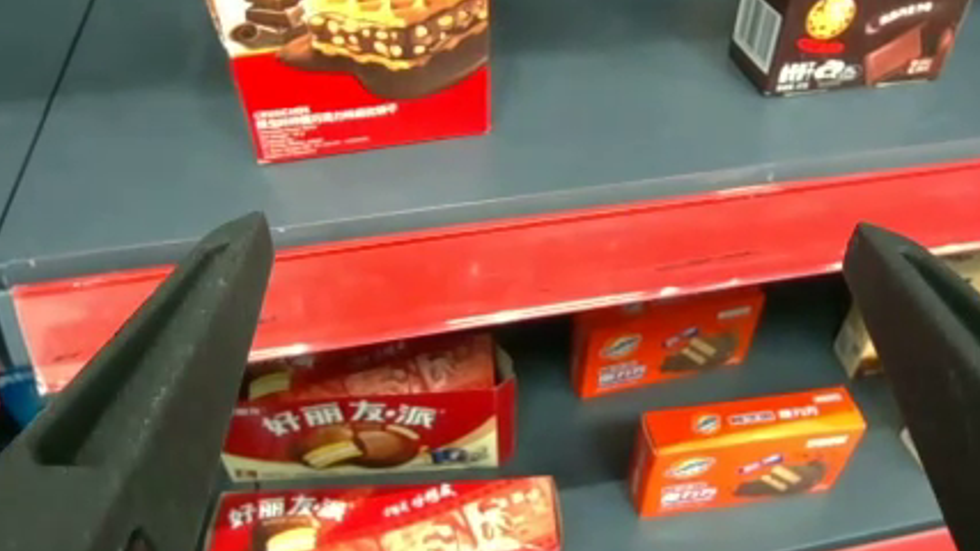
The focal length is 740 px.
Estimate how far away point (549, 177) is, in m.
0.29
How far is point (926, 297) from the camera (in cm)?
10.1
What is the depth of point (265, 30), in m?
0.28
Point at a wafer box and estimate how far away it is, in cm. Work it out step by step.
Position in the image: (760, 448)
Endpoints: (632, 467), (861, 434)
Apparent span = sqrt((861 - 632)^2 + (467 - 434)^2) = 231 px
True span ≈ 17.8 cm
Distance = focal length * true span / apparent span = 740 * 17.8 / 231 = 57.0 cm
